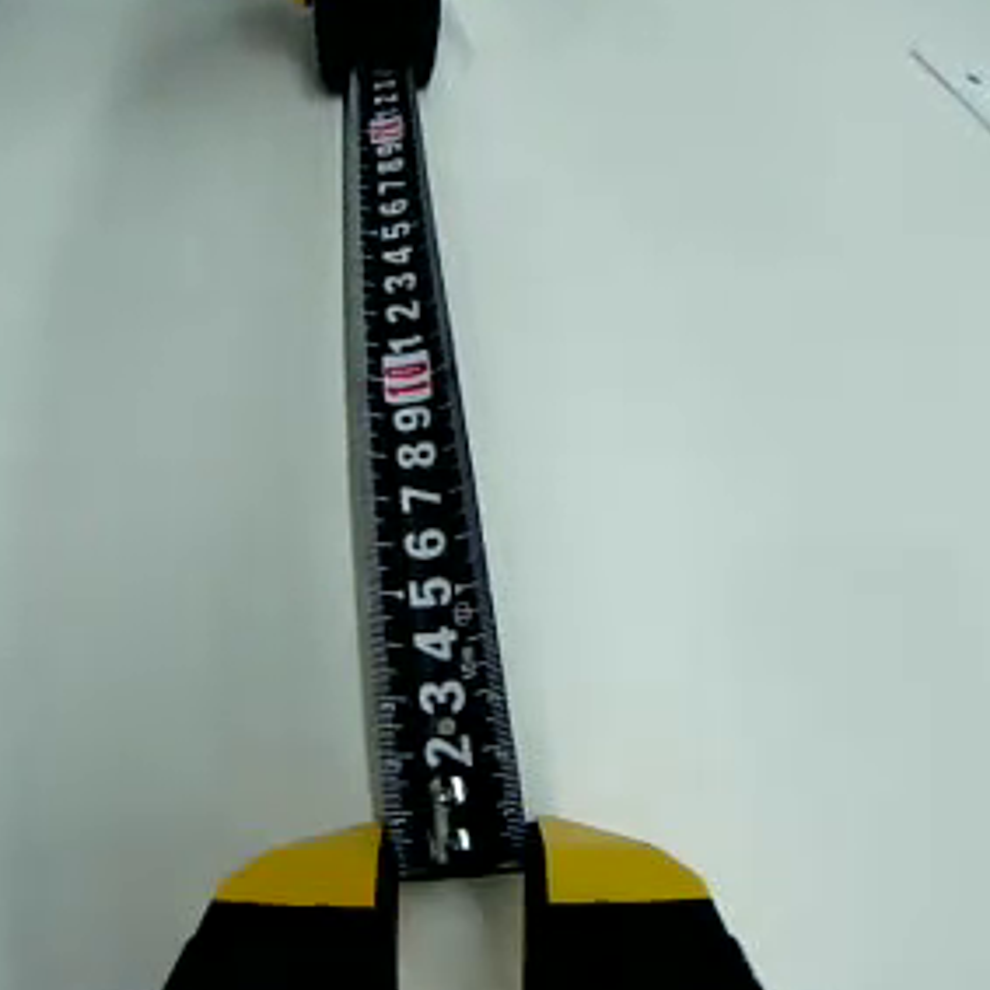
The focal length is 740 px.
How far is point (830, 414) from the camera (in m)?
0.170
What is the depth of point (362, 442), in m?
0.158
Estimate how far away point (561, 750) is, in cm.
13.3
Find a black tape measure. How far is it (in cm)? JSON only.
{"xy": [449, 799], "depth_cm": 11.6}
